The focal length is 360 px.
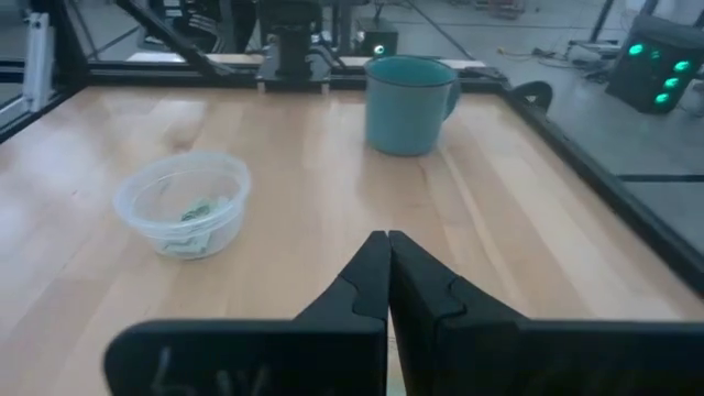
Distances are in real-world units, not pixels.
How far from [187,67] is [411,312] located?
2.177 ft

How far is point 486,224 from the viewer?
1.164ft

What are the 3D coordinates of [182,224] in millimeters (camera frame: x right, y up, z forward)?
(-126, -20, 266)

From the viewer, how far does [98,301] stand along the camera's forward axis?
268 mm

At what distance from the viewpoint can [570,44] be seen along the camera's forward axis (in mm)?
3623

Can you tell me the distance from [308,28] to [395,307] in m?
0.569

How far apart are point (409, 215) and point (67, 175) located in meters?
0.376

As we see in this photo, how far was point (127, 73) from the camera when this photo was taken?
600 mm

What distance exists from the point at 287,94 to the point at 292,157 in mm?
205

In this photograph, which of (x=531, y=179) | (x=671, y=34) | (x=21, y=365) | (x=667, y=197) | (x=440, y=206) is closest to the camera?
(x=21, y=365)

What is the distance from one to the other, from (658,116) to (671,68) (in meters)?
0.341

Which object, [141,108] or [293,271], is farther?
[141,108]

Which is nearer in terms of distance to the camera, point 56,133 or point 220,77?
point 56,133

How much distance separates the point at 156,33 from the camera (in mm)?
559

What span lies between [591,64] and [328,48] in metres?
3.675

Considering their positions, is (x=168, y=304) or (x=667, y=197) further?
(x=667, y=197)

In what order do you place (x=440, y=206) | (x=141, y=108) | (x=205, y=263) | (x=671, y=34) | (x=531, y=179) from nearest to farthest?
(x=205, y=263), (x=440, y=206), (x=531, y=179), (x=141, y=108), (x=671, y=34)

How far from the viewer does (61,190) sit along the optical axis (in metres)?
0.370

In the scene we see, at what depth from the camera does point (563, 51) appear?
11.847ft

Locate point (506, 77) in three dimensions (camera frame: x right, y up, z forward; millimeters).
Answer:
(284, 219, 646)

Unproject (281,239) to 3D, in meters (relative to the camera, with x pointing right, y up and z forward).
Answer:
(-0.064, -0.038, 0.328)

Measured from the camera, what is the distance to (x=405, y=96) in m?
0.401

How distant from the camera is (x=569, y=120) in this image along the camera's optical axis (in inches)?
102.02
